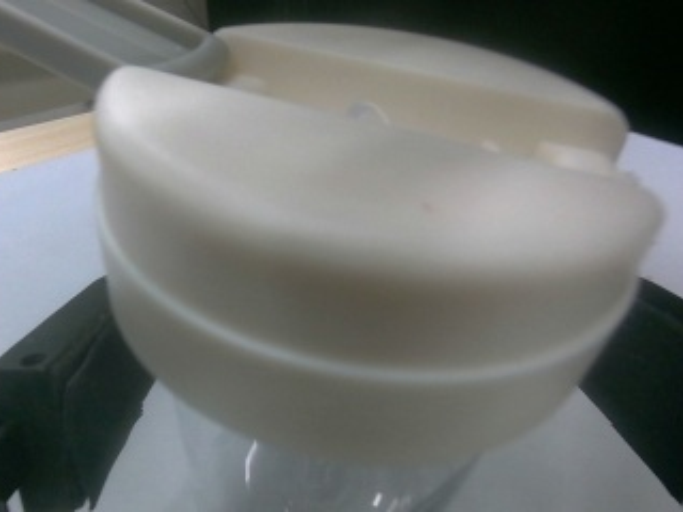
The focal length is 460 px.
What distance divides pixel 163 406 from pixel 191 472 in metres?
0.026

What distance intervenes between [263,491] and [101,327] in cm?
8.8

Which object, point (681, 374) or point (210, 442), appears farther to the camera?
point (210, 442)

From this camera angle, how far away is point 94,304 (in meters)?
0.074

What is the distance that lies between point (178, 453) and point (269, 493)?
3.1 cm

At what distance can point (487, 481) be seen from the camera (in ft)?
0.480

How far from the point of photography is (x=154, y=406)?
15.1 cm

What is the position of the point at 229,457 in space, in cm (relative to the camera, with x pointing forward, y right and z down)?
(14.1, -3.5, 6.2)

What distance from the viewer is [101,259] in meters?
0.204

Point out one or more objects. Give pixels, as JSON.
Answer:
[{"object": "clear bottle", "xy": [314, 485]}]

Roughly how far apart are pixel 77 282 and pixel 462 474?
6.54 inches

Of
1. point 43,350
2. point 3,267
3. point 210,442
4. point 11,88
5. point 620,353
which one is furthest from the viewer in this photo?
point 11,88

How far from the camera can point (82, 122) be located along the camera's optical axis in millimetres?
356

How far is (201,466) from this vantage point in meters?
0.138

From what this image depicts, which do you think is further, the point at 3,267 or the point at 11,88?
the point at 11,88

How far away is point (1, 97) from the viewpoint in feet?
3.885

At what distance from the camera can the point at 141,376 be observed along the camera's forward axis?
80mm

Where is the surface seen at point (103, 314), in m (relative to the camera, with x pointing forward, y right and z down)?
(0.073, -0.038, 0.009)
